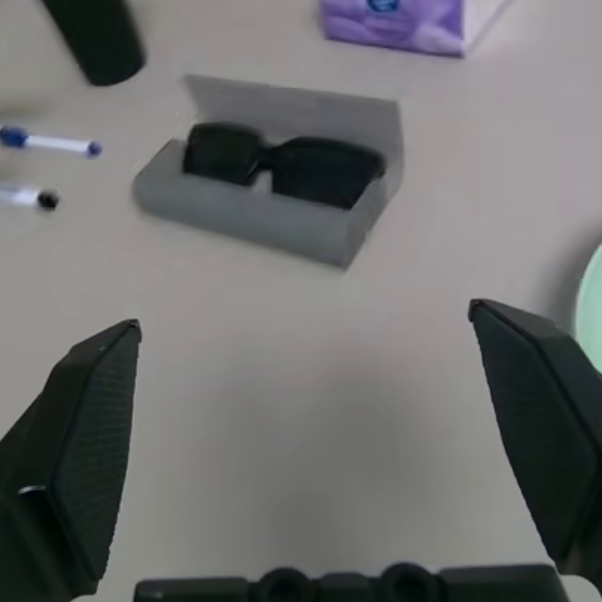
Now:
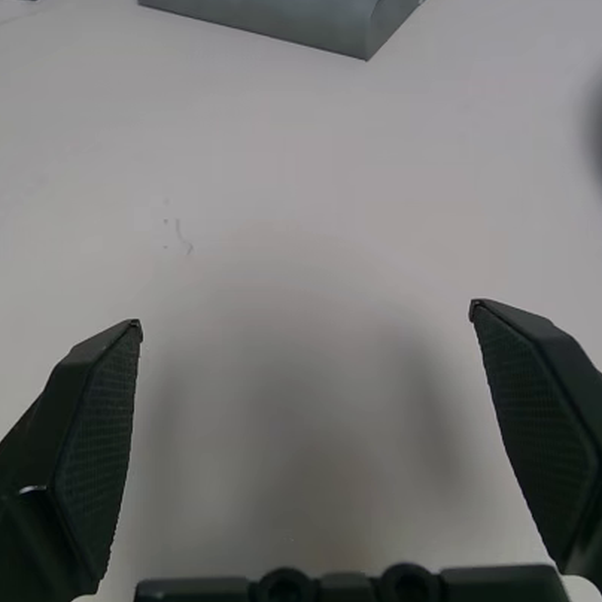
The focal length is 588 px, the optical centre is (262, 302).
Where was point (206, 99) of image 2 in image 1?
[210, 316]
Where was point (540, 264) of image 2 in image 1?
[506, 481]
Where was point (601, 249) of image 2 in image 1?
hidden
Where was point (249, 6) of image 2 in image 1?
[239, 221]
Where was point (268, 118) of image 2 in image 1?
[266, 335]
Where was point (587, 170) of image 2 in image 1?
hidden
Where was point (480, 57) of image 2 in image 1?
[444, 255]
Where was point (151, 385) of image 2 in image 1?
out of view
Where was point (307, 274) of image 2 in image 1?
[311, 503]
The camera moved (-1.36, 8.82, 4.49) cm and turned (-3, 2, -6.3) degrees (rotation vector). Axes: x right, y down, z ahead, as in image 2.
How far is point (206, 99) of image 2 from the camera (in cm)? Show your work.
Same point in image 1: (210, 316)
Lens distortion: small
Corrected for the turn = (210, 316) rotated by (3, -2, 6.3) degrees = (190, 278)
Shift in y = 278 - 99 = 179 px
Pixels from centre = 278 - 302 = -24 px
Depth = (focal length * move down - pixels from centre * move ahead) / shift = (588 * 8.82 - (-24) * 4.49) / 179 = (5186.16 - (-107.76)) / 179 = 5293.92 / 179 = 29.6 cm
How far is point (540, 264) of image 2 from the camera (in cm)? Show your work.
Same point in image 1: (506, 481)
Lens distortion: small
Corrected for the turn = (506, 481) rotated by (3, -2, 6.3) degrees = (460, 470)
Shift in y = 470 - 264 = 206 px
Pixels from centre = 470 - 302 = 168 px
Depth = (focal length * move down - pixels from centre * move ahead) / shift = (588 * 8.82 - 168 * 4.49) / 206 = (5186.16 - 754.32) / 206 = 4431.84 / 206 = 21.5 cm
